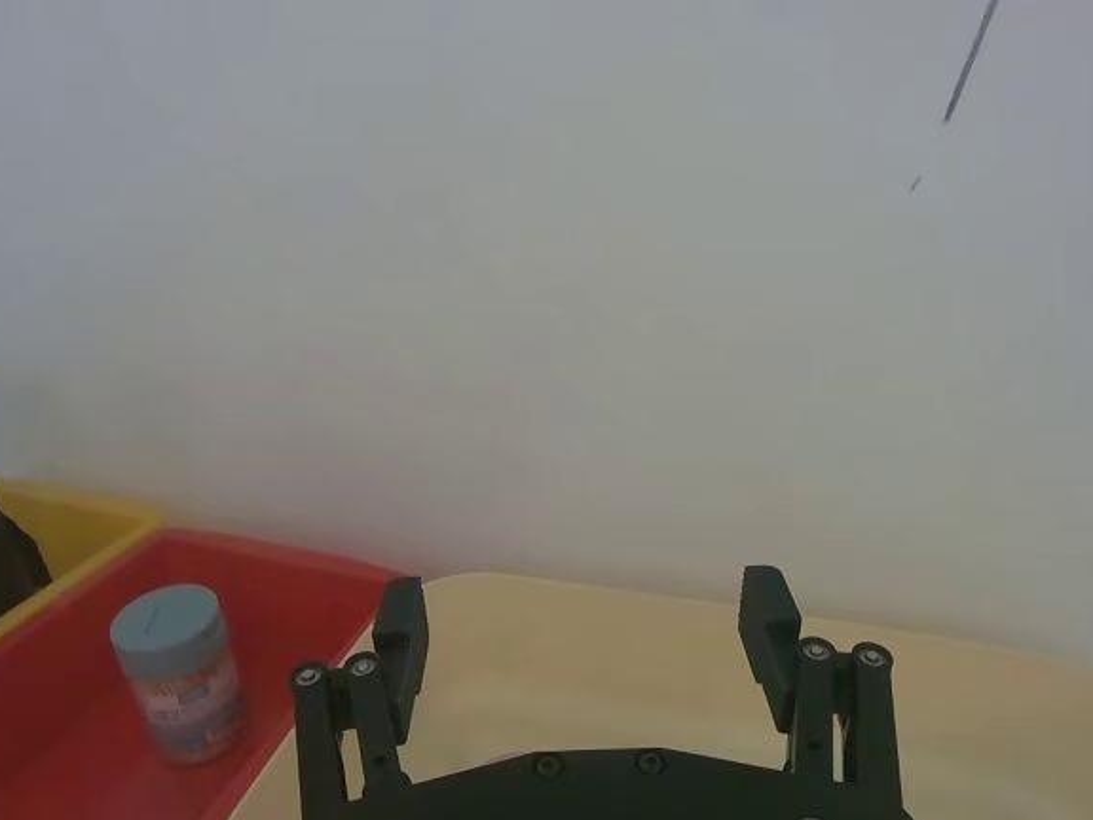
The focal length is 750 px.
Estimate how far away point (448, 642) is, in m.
0.407
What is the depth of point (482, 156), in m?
0.341
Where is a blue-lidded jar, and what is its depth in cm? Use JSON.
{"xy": [167, 634], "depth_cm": 34.8}
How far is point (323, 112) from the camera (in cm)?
35.5
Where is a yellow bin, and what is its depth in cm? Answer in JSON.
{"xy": [80, 530], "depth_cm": 48.2}
